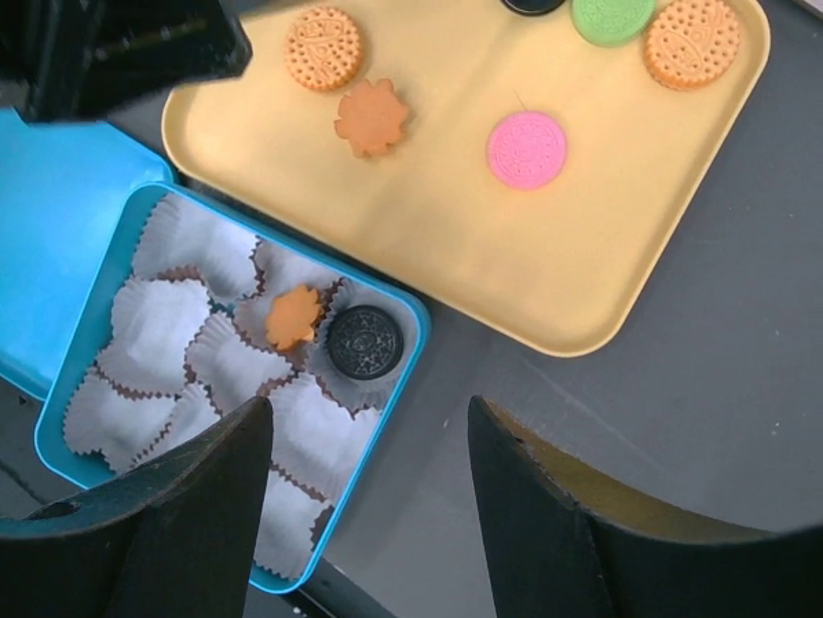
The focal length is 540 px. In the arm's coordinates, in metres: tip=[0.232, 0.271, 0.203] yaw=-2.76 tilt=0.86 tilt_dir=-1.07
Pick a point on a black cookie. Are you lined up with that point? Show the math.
Black cookie: pixel (365, 340)
Spot straight below the gripper: (408, 369)
Gap right in the picture ≈ -0.029 m
Gap up in the picture ≈ 0.013 m
Picture right, in the arm's axes = (cos(yaw), sin(yaw)) = (cos(-2.76), sin(-2.76)) = (-0.928, -0.372)
Picture up, in the arm's axes = (-sin(yaw), cos(yaw)) = (0.372, -0.928)
Move = gap right × picture right + gap up × picture up = -0.029 × (-0.928, -0.372) + 0.013 × (0.372, -0.928) = (0.032, -0.001) m
New position = tip + move = (0.232, 0.271) + (0.032, -0.001) = (0.264, 0.270) m
Distance to move = √(0.032² + (-0.001)²) = 0.032 m
Lined up (within 0.02 m)? 0.032 ≥ 0.02, so no
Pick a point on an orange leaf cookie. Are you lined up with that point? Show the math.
Orange leaf cookie: pixel (375, 113)
Spot straight below the gripper: (408, 369)
Gap right in the picture ≈ -0.023 m
Gap up in the picture ≈ 0.148 m
Picture right, in the arm's axes = (cos(yaw), sin(yaw)) = (cos(-2.76), sin(-2.76)) = (-0.928, -0.372)
Picture up, in the arm's axes = (-sin(yaw), cos(yaw)) = (0.372, -0.928)
Move = gap right × picture right + gap up × picture up = -0.023 × (-0.928, -0.372) + 0.148 × (0.372, -0.928) = (0.076, -0.129) m
New position = tip + move = (0.232, 0.271) + (0.076, -0.129) = (0.308, 0.142) m
Distance to move = √(0.076² + (-0.129)²) = 0.150 m
Lined up (within 0.02 m)? 0.150 ≥ 0.02, so no
